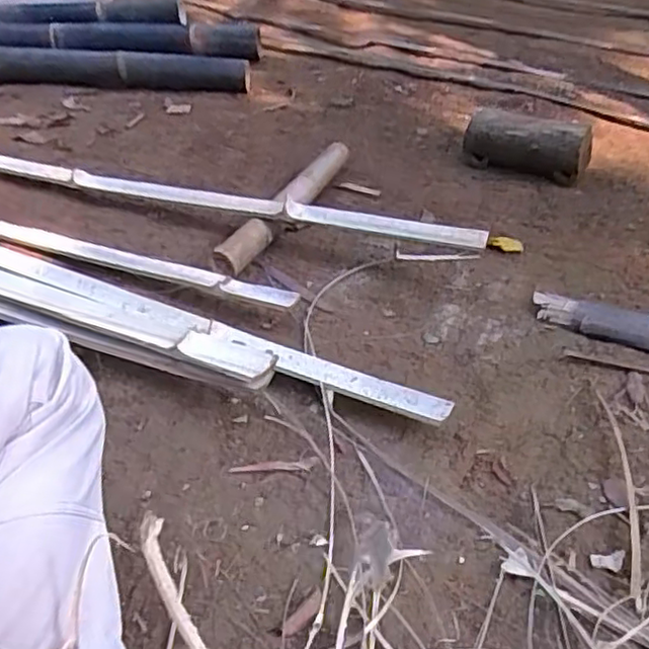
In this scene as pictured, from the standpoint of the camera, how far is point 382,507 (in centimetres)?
80.5

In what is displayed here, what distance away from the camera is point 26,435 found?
574 mm

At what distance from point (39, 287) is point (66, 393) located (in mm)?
591

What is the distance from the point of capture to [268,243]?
1.33m

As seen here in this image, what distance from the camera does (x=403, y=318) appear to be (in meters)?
1.15

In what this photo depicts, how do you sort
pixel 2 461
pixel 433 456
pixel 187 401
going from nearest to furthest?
pixel 2 461 < pixel 433 456 < pixel 187 401

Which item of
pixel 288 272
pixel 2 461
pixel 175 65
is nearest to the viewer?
pixel 2 461

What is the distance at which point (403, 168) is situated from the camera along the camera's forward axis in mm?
1721

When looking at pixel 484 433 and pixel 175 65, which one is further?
pixel 175 65

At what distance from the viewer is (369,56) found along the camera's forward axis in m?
2.61

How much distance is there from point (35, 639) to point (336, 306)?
0.78 meters

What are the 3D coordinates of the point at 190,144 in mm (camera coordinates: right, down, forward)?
(-335, -455, 1829)

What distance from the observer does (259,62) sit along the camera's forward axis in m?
2.47

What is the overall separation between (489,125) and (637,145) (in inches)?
19.98

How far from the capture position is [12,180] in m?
1.67

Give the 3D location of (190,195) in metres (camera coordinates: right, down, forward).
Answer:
(-0.267, -0.257, 1.441)

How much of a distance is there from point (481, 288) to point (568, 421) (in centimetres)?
39.2

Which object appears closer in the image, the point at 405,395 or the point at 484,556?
the point at 484,556

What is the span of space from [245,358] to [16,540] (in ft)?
1.38

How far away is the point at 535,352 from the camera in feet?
3.48

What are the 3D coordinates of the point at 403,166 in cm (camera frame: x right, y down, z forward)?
(20.8, -39.6, 173.0)

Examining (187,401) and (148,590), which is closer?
(148,590)

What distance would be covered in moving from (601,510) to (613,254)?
0.75 metres
